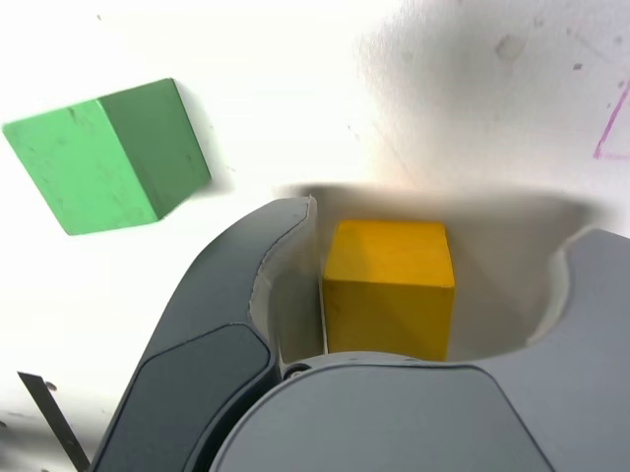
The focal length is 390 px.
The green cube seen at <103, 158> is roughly 3.9 centimeters across.
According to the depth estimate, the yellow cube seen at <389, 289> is 11.6 centimeters from the camera.
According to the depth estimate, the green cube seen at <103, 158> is 11.3 centimeters from the camera.
